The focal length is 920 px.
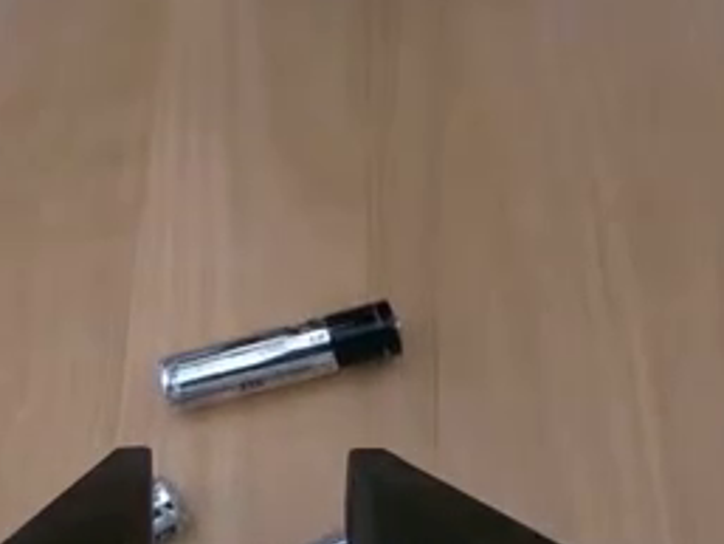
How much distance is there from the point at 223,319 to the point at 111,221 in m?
0.035

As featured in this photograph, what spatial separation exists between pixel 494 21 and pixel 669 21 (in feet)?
0.107

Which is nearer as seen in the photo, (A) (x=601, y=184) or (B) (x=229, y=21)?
(A) (x=601, y=184)

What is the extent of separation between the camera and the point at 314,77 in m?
0.198

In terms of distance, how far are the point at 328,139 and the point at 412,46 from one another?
0.028 m

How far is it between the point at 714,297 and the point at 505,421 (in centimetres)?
4.1

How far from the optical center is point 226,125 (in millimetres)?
194

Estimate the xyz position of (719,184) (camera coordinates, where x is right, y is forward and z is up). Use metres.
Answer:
(0.062, 0.178, 0.015)

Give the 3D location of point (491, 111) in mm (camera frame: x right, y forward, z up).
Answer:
(24, 190, 31)

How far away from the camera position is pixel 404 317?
0.170 metres

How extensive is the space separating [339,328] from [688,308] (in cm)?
5.9

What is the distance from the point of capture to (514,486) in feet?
0.507

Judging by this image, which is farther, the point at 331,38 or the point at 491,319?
the point at 331,38

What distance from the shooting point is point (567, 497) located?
153 millimetres

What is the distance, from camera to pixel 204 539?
0.501ft

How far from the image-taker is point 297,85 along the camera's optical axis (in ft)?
0.646

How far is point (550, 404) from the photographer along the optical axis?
16.1 centimetres

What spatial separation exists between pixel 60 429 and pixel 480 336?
3.09 inches

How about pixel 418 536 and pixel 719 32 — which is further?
pixel 719 32

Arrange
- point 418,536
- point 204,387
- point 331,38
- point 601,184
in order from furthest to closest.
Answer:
point 331,38 → point 601,184 → point 204,387 → point 418,536

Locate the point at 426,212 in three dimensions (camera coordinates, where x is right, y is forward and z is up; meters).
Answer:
(0.011, 0.180, 0.011)

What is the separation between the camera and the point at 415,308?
171mm

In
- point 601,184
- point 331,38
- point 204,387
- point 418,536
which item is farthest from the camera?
point 331,38
